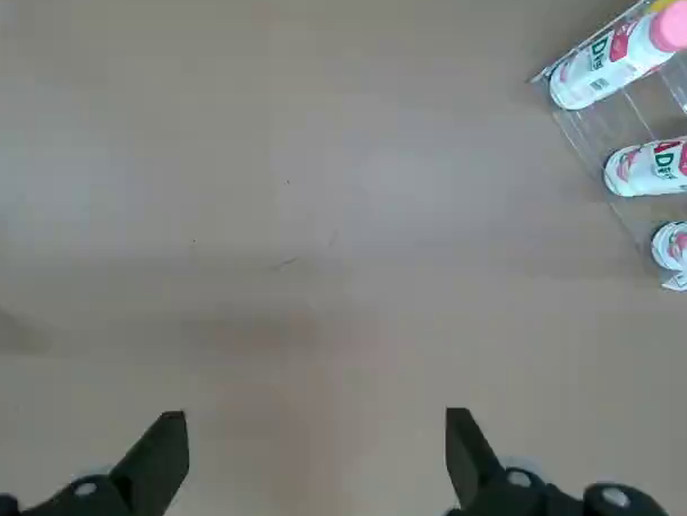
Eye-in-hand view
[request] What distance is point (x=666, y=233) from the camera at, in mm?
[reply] 578
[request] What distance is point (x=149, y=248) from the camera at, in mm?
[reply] 610
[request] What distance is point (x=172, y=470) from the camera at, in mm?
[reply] 128
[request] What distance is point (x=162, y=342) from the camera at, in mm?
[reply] 624
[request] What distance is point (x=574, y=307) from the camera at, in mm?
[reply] 611
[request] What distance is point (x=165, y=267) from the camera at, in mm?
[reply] 613
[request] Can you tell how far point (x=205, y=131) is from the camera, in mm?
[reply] 594
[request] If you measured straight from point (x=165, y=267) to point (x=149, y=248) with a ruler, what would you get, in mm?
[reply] 34
